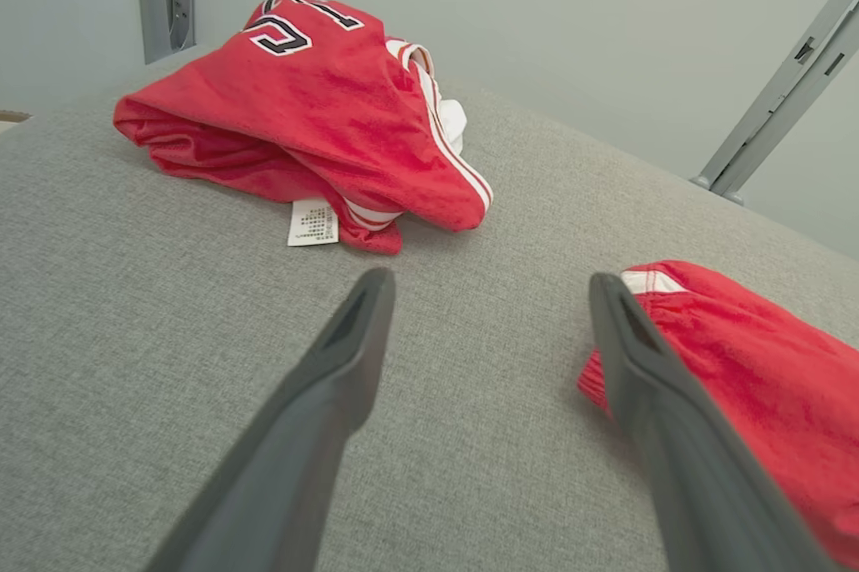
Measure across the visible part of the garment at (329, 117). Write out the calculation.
Actual size ≈ 16.3 cm
Edge pixels: (190, 63), (480, 176)
Size in the image = sqrt((480 - 190)^2 + (176 - 63)^2) = 311 px
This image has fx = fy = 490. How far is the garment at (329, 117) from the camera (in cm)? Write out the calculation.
Depth = focal length * actual size / size in the image = 490 * 16.3 / 311 = 25.7 cm
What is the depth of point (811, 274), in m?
0.43
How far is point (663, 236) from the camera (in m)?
0.38
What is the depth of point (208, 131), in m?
0.25
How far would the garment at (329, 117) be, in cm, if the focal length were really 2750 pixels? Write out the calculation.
Depth = focal length * actual size / size in the image = 2750 * 16.3 / 311 = 144.1 cm
